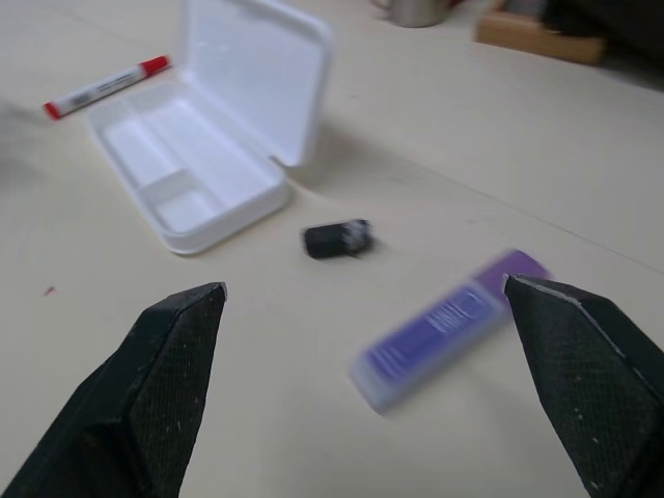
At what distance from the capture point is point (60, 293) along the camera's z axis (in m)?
0.26

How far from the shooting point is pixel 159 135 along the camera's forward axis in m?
0.35

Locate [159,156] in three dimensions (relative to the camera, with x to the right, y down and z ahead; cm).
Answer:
(-13.9, -7.7, 33.5)

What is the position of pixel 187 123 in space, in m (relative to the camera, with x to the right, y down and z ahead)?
(-0.125, -0.112, 0.364)

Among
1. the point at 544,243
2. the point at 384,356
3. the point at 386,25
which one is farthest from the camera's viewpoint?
the point at 386,25

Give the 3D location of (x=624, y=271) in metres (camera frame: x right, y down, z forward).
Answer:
(0.181, 0.014, 0.249)

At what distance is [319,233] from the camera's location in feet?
0.83

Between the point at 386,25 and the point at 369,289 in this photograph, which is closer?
the point at 369,289

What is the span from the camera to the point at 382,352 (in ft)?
0.63

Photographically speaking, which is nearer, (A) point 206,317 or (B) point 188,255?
(A) point 206,317

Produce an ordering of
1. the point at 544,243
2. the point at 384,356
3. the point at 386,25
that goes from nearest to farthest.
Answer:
the point at 384,356 → the point at 544,243 → the point at 386,25

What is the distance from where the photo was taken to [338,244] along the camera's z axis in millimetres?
251

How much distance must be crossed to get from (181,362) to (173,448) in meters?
0.01

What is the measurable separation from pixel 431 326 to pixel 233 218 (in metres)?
0.15

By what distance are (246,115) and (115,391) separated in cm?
29.5

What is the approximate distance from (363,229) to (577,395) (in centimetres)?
18.3

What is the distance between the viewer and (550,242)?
0.870 ft

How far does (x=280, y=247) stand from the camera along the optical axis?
10.84 inches

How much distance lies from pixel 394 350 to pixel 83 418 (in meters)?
0.15

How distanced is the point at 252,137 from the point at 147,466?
0.29 metres

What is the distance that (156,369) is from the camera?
6.5 cm

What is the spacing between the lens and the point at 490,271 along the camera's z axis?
0.22 m

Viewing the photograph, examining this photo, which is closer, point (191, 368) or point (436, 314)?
point (191, 368)
